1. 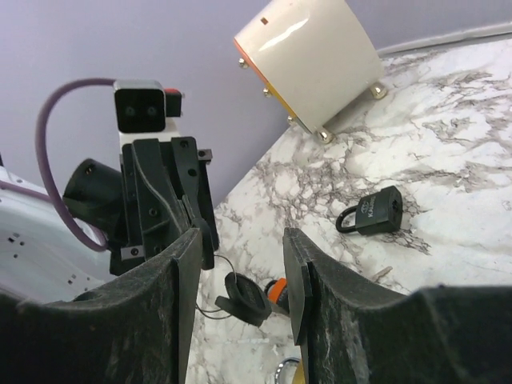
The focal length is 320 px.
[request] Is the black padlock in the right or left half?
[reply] right
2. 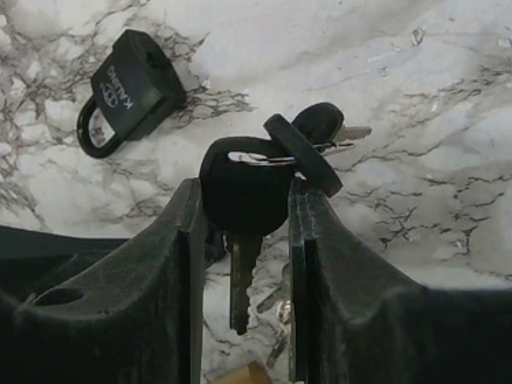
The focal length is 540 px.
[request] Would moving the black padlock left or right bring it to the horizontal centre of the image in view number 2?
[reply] right
